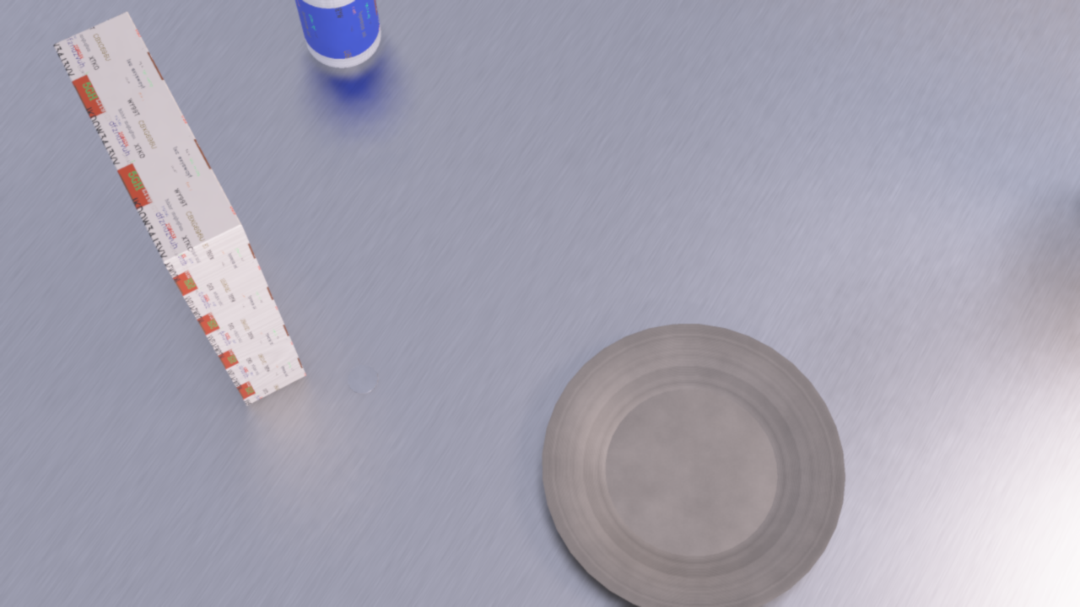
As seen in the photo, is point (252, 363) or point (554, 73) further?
point (554, 73)

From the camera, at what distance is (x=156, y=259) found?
1.234 m

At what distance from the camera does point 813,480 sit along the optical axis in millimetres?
1156

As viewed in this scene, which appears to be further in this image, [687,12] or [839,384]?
[687,12]

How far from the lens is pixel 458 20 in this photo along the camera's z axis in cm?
132.5

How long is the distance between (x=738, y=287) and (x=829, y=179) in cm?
13.4

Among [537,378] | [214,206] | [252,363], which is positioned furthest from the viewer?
[537,378]

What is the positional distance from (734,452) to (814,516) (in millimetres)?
82

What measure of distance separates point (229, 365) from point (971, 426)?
23.62 inches

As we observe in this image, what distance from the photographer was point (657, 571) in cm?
113.1

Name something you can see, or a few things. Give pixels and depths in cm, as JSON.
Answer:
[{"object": "plate", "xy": [693, 469], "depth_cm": 116.8}]

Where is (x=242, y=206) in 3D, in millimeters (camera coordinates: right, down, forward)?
(-258, -85, 1254)

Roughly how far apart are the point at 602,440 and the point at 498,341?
123mm

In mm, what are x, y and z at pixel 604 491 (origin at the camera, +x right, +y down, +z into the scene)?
(52, 151, 1159)

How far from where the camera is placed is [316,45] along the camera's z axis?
4.204 feet

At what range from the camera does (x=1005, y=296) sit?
4.040 feet

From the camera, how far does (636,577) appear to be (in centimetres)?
112.4

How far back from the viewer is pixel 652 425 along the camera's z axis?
1.181 metres
